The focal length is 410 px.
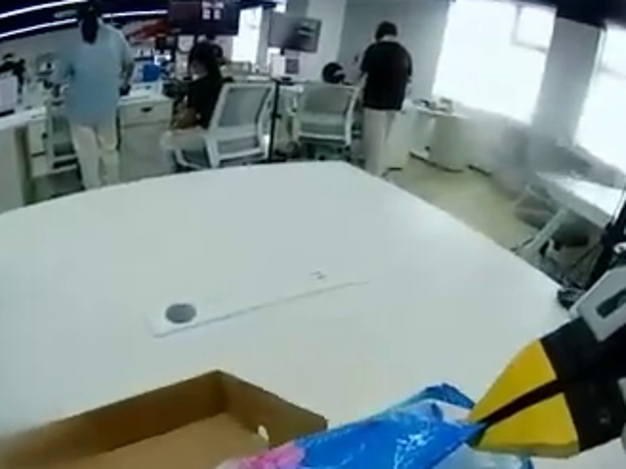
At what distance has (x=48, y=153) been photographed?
241.6 centimetres

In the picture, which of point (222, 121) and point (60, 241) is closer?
point (60, 241)

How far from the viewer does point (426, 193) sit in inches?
137.13

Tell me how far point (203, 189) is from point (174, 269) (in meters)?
0.367

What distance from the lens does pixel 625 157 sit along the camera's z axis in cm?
312.3

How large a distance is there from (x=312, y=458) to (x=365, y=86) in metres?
3.472

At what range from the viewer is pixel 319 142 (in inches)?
126.50

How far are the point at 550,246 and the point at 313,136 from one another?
1.937m

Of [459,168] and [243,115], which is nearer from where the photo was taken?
[243,115]

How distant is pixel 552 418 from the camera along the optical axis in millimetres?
120

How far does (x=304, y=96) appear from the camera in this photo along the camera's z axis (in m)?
3.008

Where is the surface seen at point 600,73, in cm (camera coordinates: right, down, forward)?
(293.9, -194.9, 323.5)

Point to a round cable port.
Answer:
[180,311]

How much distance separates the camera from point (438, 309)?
0.564 m

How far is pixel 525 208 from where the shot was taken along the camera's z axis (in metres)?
2.288

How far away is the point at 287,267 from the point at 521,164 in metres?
4.223

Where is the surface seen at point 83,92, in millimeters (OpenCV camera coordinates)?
(-1406, -989, 2141)

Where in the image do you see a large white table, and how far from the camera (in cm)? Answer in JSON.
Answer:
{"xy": [256, 252], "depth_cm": 65.2}

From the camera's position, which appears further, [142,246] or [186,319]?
[142,246]
